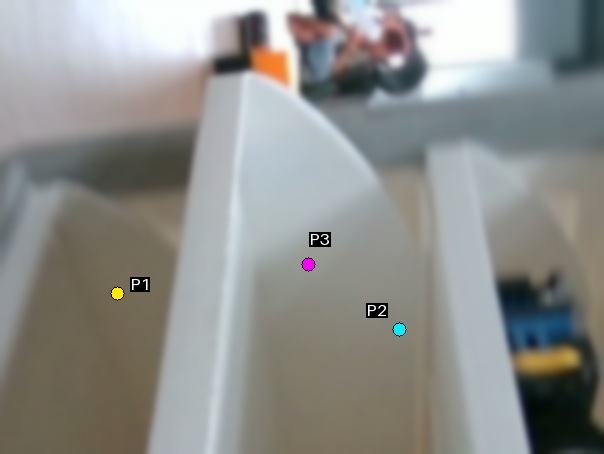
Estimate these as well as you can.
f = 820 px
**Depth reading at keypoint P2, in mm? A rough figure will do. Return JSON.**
{"result_mm": 296}

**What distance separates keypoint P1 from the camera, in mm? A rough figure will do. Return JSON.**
{"result_mm": 289}

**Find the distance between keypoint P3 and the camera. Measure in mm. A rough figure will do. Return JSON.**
{"result_mm": 282}

